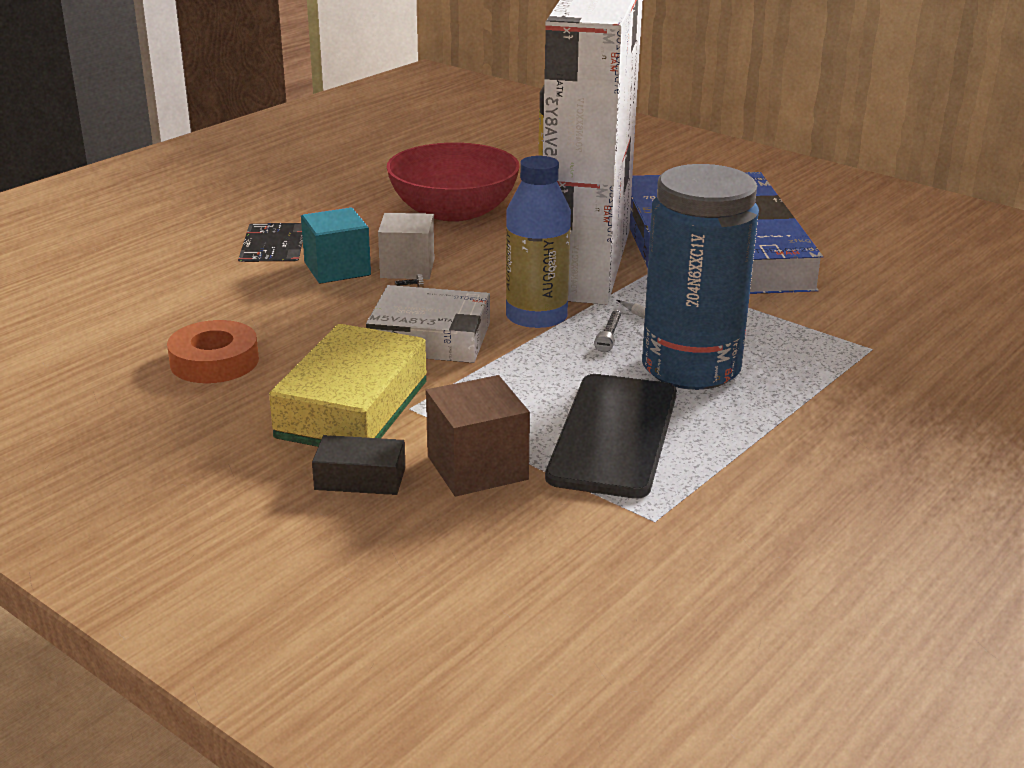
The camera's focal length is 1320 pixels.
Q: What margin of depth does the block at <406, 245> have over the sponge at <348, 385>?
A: approximately 222 mm
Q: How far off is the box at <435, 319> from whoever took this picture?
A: approximately 1017 mm
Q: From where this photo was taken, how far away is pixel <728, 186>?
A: approximately 922 mm
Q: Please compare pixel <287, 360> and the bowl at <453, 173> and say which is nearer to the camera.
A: pixel <287, 360>
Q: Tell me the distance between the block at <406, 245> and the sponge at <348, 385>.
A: approximately 253 mm
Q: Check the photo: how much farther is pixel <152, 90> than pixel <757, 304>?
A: approximately 2199 mm
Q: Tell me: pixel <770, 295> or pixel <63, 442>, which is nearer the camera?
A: pixel <63, 442>
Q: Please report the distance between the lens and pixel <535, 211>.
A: approximately 1021 mm
